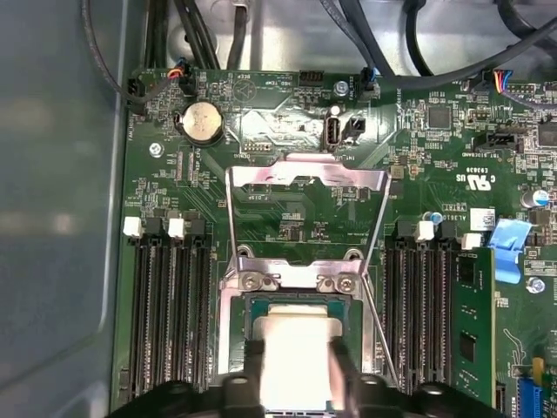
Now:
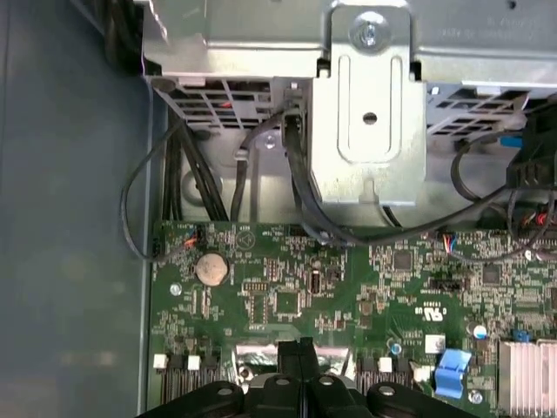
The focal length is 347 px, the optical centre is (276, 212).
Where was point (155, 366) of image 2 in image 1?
[126, 233]
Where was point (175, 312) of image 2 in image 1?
[155, 179]
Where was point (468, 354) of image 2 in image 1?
[527, 226]
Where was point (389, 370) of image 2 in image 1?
[429, 237]
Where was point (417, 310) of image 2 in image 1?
[459, 177]
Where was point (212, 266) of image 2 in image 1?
[203, 116]
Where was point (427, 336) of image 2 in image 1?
[473, 210]
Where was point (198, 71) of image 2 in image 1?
out of view
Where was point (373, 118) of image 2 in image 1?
out of view
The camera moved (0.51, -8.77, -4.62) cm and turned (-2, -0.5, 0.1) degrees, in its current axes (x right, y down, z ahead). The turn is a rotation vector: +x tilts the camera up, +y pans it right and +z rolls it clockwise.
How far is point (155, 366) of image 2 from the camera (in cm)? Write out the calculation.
In image 1: (126, 233)
Lens distortion: small
Corrected for the turn = (126, 233) rotated by (2, 0.5, -0.1) degrees = (130, 221)
Parallax in y = 221 − 366 = -145 px
Pixels from centre = 221 − 212 = 9 px
Depth = (focal length × move down − pixels from centre × move ahead) ÷ parallax = (347 × (-8.77) − 9 × (-4.62)) ÷ (-145) = (-3043.19 − (-41.58)) ÷ (-145) = -3001.61 ÷ (-145) = 20.7 cm
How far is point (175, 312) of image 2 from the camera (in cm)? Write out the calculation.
In image 1: (155, 179)
Lens distortion: small
Corrected for the turn = (155, 179) rotated by (2, 0.5, -0.1) degrees = (158, 167)
Parallax in y = 167 − 312 = -145 px
Pixels from centre = 167 − 212 = -45 px
Depth = (focal length × move down − pixels from centre × move ahead) ÷ parallax = (347 × (-8.77) − (-45) × (-4.62)) ÷ (-145) = (-3043.19 − 207.9) ÷ (-145) = -3251.09 ÷ (-145) = 22.4 cm
